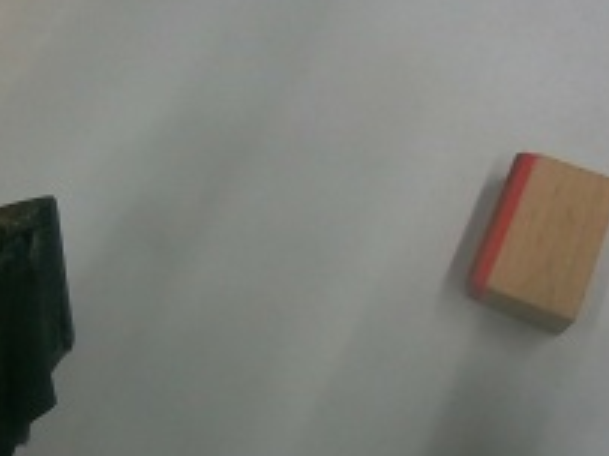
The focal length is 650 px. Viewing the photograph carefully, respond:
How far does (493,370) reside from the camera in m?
0.151

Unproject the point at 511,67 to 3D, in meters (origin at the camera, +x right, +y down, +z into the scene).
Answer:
(0.057, -0.044, 0.177)

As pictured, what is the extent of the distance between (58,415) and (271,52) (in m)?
0.113

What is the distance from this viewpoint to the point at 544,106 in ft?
0.562

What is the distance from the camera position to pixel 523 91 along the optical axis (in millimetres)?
174

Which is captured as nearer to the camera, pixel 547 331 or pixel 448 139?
pixel 547 331

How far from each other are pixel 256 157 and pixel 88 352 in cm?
6.6

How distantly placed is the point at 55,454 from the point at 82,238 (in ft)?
0.179

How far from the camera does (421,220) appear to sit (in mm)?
166

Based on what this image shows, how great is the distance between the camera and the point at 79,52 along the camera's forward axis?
0.200 m

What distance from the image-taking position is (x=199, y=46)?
7.65 inches

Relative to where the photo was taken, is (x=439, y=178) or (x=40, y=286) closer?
(x=40, y=286)

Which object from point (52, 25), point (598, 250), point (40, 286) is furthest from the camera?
point (52, 25)

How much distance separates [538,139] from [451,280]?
1.78 inches

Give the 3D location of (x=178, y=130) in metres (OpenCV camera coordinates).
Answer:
(-0.036, -0.028, 0.186)

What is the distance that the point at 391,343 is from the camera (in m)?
0.157

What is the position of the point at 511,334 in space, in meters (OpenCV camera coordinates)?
(0.049, 0.025, 0.153)

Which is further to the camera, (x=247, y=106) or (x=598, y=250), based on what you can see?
(x=247, y=106)

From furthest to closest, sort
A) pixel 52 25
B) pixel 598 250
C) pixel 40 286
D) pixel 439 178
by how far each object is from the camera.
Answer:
1. pixel 52 25
2. pixel 439 178
3. pixel 598 250
4. pixel 40 286

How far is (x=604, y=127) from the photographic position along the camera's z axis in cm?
16.7

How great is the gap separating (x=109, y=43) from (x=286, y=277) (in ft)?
0.310

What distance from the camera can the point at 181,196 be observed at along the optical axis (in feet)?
0.585

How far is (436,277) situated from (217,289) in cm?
5.5
